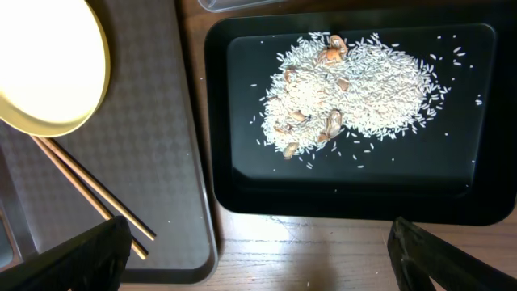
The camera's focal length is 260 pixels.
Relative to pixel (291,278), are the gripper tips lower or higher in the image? In the image, the gripper tips appear higher than pixel (291,278).
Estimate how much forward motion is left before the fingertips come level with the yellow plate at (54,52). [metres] Roughly 0.244 metres ahead of the tips.
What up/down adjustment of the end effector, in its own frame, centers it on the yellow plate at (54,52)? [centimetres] You'd move 4.3 centimetres up.
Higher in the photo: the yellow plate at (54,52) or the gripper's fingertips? In the photo, the yellow plate at (54,52) appears higher than the gripper's fingertips.
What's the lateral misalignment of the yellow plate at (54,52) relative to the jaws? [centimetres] 23.6 centimetres left, approximately.
